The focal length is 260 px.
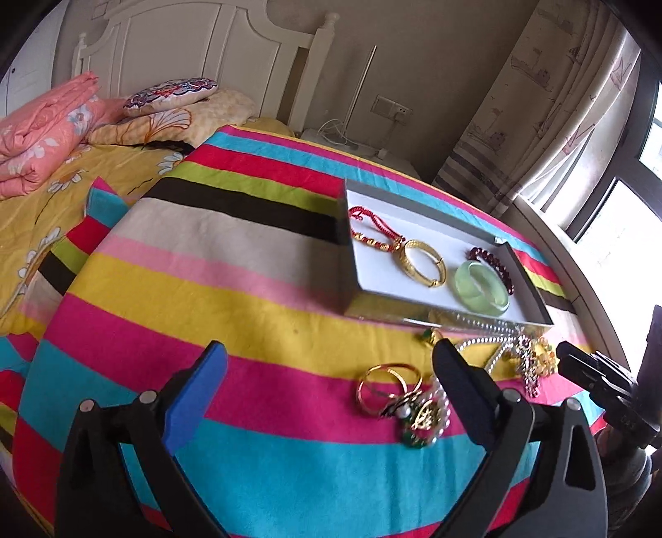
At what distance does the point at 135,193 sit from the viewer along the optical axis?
42.0 cm

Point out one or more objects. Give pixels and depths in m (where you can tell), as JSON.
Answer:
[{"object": "curtain", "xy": [538, 104]}, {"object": "white floor", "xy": [414, 224], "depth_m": 0.320}]

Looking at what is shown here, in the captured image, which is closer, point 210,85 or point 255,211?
point 255,211

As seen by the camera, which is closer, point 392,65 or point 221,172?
point 221,172

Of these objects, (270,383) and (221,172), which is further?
(221,172)

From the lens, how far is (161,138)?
1.895 feet

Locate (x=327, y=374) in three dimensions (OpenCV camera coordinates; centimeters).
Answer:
(-0.2, 6.5, 15.3)

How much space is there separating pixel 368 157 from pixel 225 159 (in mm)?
756

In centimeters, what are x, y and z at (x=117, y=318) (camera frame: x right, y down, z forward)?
(-14.2, 3.1, 12.4)

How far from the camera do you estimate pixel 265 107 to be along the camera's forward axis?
0.915 m

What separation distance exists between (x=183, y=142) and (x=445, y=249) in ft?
2.429

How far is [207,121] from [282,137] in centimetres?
43.4

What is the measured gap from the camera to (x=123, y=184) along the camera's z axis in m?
0.440

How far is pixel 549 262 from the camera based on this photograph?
0.497m

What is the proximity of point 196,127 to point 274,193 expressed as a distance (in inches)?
22.84

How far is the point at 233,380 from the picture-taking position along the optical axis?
0.431 ft

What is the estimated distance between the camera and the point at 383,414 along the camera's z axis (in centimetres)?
13.2

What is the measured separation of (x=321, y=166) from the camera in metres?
0.363
